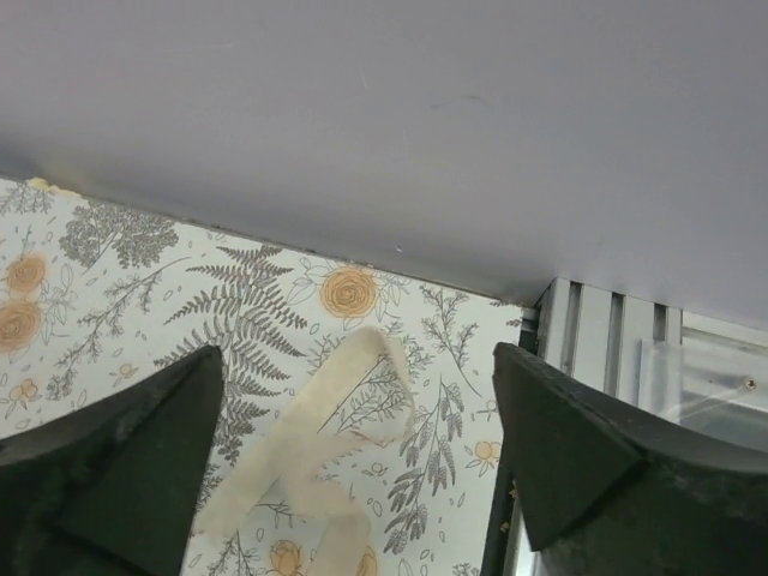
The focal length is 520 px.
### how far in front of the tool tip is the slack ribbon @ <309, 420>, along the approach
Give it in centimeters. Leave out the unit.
6.8

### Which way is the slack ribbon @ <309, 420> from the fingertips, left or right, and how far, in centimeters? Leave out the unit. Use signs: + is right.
-3.2

